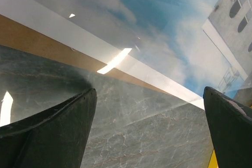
(1) Am I to the right of the brown backing board at pixel (28, 35), meaning I should slide left?
Solution: yes
